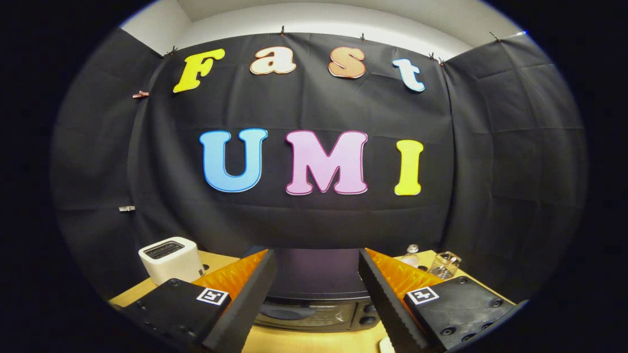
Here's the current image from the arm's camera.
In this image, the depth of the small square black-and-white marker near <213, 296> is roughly 2.4 inches.
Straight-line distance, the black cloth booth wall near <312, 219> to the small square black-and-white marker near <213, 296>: 29.2 inches.
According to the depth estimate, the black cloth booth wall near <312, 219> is 30.9 inches from the camera.
